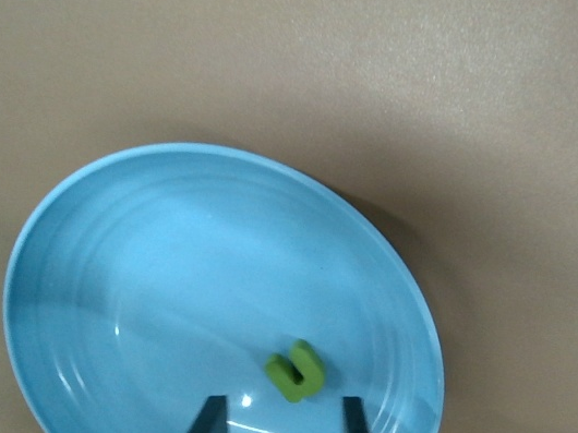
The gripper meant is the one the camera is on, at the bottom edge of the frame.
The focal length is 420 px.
In the left-right direction, the blue plate seen at (x=177, y=264) is displaced from the claw by 5 centimetres to the left.
From the viewpoint of this photo, the blue plate seen at (x=177, y=264) is 19 centimetres away.
Aligning the fingers with the blue plate seen at (x=177, y=264), as seen in the wrist camera, takes a vertical move of 6 centimetres up.
